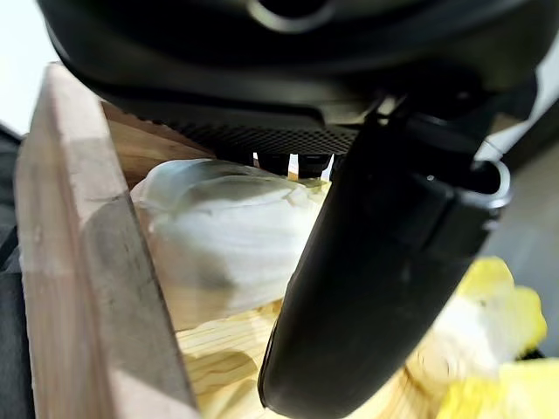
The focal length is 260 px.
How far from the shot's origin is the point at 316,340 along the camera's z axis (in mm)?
64

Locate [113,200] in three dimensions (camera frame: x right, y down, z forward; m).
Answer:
(-0.052, -0.006, 0.077)

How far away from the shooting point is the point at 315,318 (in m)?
0.061

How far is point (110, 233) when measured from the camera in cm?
7.1

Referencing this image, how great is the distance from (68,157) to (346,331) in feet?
0.300

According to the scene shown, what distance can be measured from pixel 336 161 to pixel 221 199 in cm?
4.8

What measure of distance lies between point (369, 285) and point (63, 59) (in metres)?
0.075

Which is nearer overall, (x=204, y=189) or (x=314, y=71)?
(x=314, y=71)

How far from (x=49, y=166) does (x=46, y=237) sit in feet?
0.077

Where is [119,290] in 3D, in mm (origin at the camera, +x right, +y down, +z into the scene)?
(-42, 17, 65)

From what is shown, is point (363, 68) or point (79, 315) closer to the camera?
point (363, 68)

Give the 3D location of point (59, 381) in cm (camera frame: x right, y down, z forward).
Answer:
(-6.7, 4.6, 7.5)

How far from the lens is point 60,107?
86 millimetres

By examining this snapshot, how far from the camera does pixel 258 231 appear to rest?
0.107 m

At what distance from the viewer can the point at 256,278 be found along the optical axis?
4.06 inches

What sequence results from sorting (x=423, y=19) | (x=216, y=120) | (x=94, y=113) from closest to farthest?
(x=423, y=19), (x=216, y=120), (x=94, y=113)

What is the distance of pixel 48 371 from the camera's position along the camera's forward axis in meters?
0.081

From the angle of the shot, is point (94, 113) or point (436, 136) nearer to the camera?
point (436, 136)

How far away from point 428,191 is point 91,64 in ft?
0.218

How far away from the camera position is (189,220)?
0.319ft

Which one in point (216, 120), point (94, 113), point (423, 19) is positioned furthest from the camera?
point (94, 113)

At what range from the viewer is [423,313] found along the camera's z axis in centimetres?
6.0
